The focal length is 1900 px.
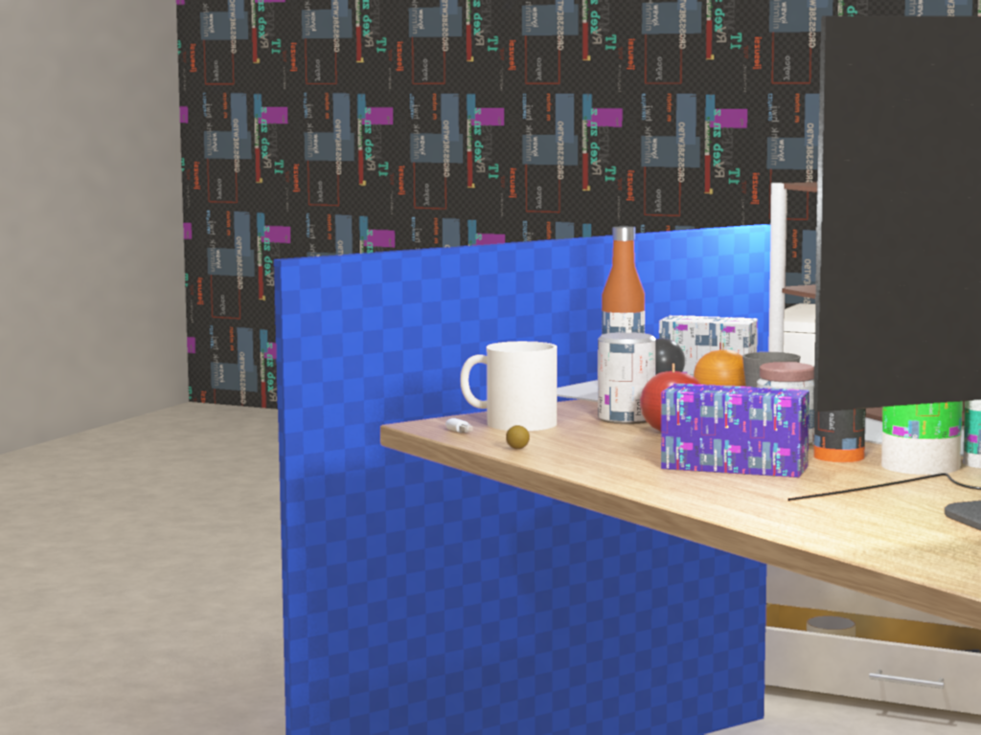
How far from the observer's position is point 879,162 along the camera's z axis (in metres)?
1.768

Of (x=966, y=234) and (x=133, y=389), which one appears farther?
(x=133, y=389)

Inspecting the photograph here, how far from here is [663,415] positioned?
7.077ft

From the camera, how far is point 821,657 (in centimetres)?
331.3

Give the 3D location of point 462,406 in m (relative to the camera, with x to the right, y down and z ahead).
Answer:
(-0.042, 0.057, 2.807)

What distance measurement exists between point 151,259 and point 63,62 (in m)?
0.747

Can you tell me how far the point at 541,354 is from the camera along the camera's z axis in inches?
94.22

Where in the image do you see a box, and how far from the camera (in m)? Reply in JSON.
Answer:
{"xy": [735, 430], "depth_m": 2.133}

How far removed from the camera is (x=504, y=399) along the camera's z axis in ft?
7.878

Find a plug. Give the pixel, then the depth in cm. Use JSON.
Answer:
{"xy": [458, 426], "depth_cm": 238.6}

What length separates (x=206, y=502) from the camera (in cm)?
487.6

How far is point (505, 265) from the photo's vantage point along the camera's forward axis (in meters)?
2.819

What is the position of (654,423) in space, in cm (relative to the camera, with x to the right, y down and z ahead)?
(20.4, 7.0, 235.9)

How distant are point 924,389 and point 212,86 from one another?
4.594 m

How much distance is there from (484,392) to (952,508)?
40.37 inches

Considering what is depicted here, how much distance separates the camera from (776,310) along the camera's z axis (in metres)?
2.613

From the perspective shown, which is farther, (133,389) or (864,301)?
(133,389)

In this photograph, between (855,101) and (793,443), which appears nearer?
(855,101)

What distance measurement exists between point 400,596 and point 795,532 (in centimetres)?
102.7
